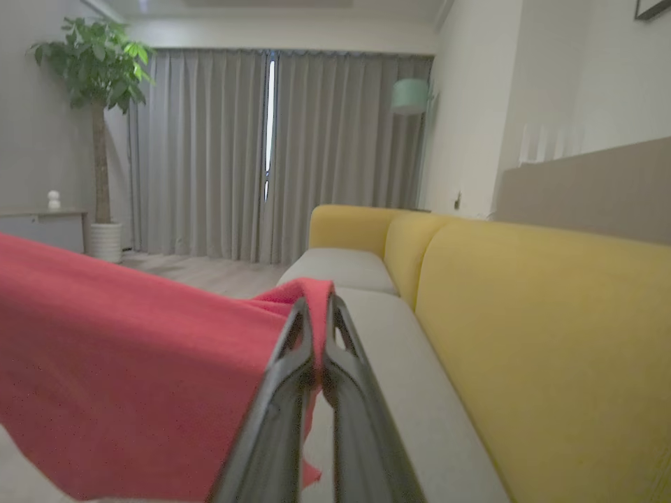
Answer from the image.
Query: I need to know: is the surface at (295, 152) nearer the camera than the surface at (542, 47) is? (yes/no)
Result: No
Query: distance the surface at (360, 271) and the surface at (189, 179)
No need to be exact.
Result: 2.5 m
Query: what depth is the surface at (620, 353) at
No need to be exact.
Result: 0.4 m
